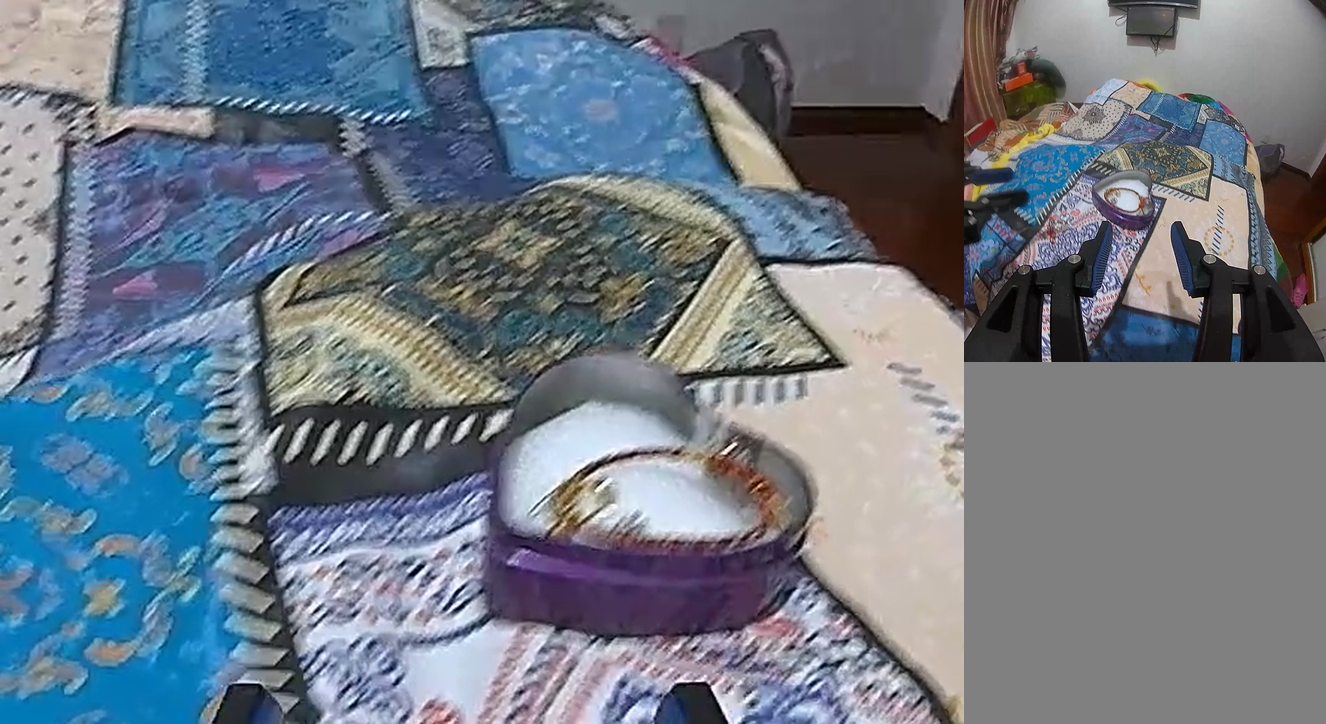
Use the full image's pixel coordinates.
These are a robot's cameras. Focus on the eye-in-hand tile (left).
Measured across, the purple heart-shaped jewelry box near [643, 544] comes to 9.4 cm.
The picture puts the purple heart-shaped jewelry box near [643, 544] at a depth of 24.0 cm.
